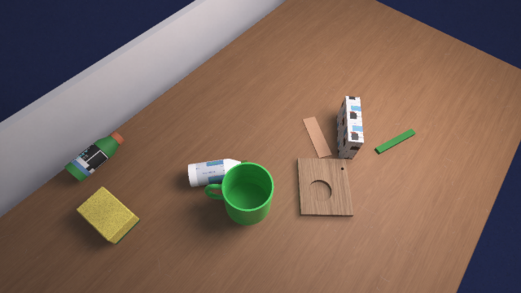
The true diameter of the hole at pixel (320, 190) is 4.7 cm.
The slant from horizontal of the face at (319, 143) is 0°.
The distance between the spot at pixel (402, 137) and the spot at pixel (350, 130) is 16.3 cm.
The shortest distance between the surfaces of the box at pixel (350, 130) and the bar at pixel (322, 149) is 1.4 cm.
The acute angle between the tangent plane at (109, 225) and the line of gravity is 90°.
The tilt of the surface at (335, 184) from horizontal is 1°.
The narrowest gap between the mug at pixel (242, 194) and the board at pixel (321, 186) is 6.0 cm.
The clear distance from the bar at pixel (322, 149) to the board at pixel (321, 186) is 0.6 cm.
